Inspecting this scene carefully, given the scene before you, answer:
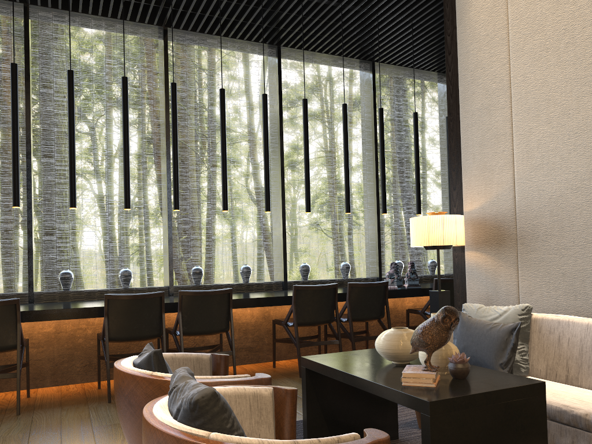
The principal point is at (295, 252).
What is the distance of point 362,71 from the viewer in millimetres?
7706

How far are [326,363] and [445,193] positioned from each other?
6133 millimetres

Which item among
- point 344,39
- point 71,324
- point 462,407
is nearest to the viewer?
point 462,407

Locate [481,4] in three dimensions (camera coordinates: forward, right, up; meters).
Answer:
(3.59, 1.30, 1.74)

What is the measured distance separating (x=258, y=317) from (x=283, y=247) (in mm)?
1650

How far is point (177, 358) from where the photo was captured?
2.61 m

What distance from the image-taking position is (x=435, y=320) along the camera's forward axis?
6.61 feet

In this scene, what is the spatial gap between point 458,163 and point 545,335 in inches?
59.6

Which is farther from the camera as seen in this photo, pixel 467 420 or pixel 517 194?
pixel 517 194

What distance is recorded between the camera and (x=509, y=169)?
134 inches

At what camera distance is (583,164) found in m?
2.91

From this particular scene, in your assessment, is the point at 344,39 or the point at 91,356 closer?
the point at 91,356

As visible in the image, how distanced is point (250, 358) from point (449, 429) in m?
3.63

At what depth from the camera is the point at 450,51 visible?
3868mm

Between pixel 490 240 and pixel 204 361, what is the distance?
214 centimetres

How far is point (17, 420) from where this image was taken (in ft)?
11.5

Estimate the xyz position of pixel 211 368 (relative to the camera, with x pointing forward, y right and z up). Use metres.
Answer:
(2.66, -0.44, -0.60)

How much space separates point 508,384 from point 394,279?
3.78 metres

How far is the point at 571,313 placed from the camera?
2999 mm

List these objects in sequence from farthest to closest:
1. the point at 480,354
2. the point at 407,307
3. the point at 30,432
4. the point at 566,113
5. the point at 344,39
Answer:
the point at 344,39, the point at 407,307, the point at 30,432, the point at 566,113, the point at 480,354

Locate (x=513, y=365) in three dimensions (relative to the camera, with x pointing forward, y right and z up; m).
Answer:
(2.86, 1.22, -0.63)

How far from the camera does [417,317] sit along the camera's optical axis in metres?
6.17

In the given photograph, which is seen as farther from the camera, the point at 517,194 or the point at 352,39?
the point at 352,39
